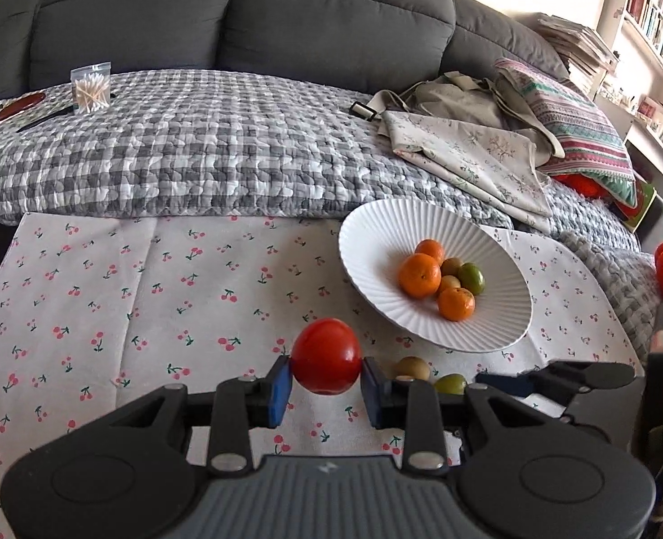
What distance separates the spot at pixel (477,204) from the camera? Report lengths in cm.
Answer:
45.7 cm.
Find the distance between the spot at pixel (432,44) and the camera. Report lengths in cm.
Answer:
72.2 cm.
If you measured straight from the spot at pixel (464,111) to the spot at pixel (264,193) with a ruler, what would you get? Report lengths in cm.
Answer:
50.5 cm.
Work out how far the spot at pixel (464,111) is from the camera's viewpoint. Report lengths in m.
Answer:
0.613 m.
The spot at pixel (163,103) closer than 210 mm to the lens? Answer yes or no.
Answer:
No.
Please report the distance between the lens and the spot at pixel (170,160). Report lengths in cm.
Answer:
33.4 cm.
